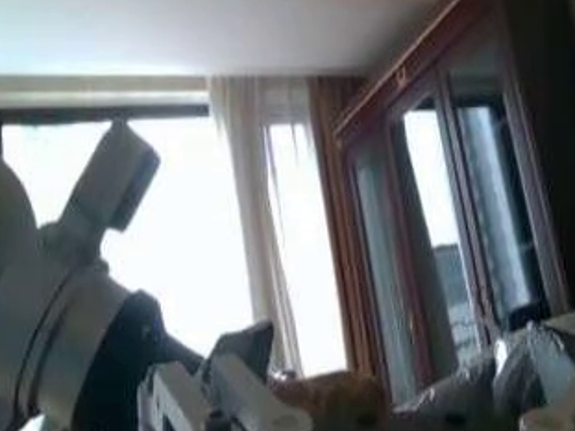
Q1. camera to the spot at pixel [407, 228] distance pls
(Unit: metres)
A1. 3.06m

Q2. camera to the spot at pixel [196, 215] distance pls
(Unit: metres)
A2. 3.76m

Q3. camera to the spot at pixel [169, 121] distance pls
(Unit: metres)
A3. 3.85m

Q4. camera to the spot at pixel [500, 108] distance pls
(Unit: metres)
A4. 2.37m

